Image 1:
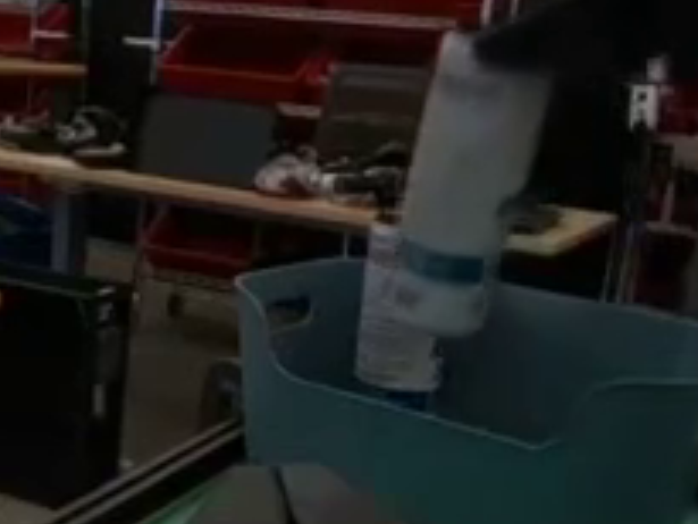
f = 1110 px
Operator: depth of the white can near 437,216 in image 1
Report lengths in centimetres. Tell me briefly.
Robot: 59 cm or so.
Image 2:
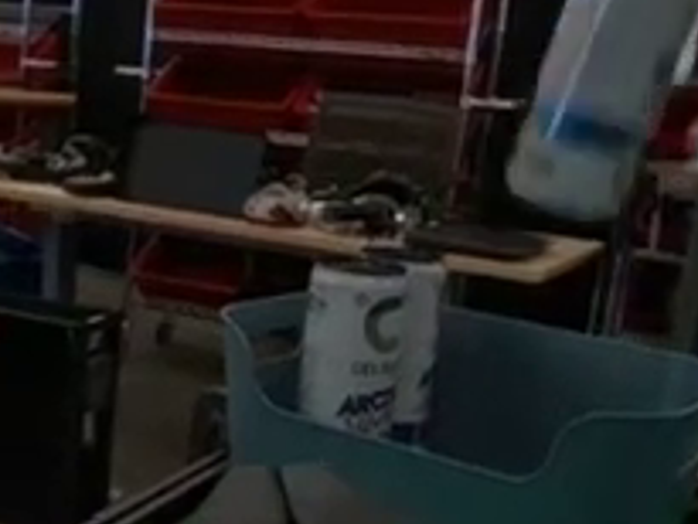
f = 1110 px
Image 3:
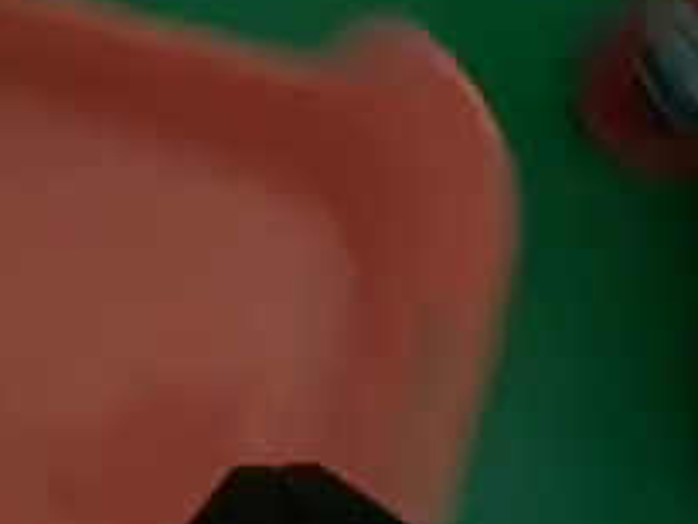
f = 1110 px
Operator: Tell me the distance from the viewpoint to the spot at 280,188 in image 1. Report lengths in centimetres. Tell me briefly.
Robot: About 267 cm.
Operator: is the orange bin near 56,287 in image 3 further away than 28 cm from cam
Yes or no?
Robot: yes
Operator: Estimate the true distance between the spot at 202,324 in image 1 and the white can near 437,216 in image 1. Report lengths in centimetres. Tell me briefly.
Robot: Approximately 349 cm.
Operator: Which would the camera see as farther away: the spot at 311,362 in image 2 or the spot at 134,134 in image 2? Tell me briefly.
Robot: The spot at 134,134 in image 2 is farther.
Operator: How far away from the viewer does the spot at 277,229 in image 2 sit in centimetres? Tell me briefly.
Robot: Its depth is about 259 cm.
